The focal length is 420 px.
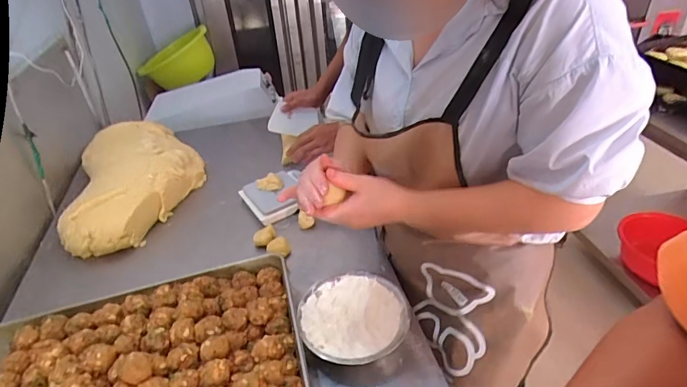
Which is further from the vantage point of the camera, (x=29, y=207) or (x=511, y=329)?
(x=29, y=207)

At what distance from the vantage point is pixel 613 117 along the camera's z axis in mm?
493

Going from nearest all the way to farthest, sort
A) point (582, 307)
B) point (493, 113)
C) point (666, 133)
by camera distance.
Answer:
point (493, 113) → point (666, 133) → point (582, 307)

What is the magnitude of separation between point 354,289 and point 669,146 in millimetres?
1005

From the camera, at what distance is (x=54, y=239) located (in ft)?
3.232

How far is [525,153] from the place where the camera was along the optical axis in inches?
20.96

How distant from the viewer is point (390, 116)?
26.12 inches

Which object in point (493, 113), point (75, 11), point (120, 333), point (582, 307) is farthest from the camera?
point (582, 307)

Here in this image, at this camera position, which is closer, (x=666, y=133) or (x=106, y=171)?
(x=106, y=171)

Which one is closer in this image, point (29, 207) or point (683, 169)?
point (29, 207)

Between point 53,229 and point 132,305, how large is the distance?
43.4cm

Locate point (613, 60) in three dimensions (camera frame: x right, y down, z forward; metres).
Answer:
(0.295, -0.146, 0.463)

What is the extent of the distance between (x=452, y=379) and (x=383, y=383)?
0.180 m

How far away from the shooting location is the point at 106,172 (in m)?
1.086

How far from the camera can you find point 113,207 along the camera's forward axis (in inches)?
38.72

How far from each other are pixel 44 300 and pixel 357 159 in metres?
0.782

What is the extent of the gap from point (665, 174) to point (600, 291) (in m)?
0.571

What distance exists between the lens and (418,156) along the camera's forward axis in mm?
639

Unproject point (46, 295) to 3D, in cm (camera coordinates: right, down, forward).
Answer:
(-67.0, 23.0, 95.6)

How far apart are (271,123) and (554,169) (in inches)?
33.01

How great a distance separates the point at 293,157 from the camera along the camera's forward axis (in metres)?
1.060

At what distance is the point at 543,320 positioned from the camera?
733 mm

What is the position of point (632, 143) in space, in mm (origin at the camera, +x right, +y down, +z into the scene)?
(336, -58, 493)
